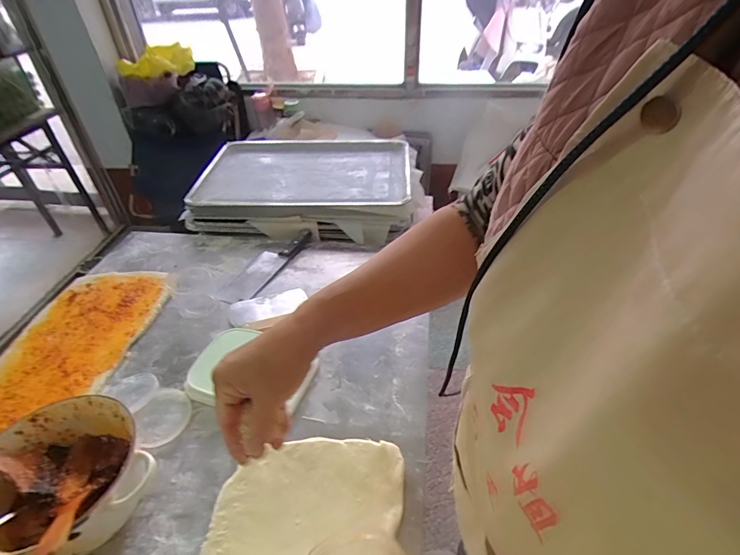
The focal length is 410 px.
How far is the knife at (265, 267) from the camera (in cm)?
95.7
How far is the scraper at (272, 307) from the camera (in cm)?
84.5
